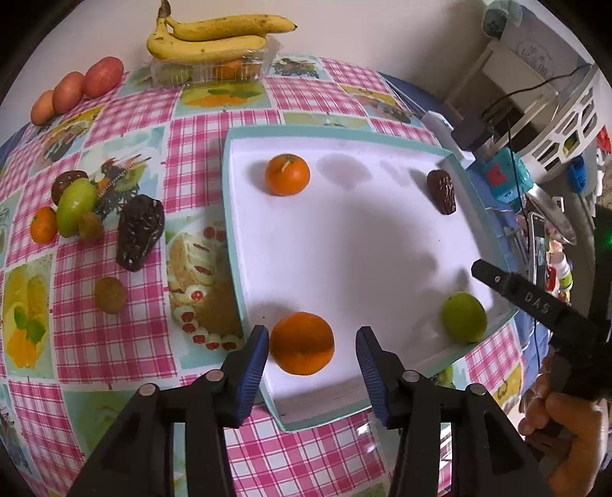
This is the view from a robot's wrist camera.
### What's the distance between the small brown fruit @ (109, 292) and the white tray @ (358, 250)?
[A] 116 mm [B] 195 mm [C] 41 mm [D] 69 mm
B

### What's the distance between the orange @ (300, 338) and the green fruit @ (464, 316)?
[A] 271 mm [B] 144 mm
B

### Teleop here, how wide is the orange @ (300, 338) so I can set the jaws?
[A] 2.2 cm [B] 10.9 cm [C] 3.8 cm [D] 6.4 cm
C

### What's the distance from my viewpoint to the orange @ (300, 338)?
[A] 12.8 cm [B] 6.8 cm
A

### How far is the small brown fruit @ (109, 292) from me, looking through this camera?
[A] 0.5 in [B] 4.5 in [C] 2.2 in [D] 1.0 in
B

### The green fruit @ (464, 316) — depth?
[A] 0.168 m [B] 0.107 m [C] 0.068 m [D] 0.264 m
A

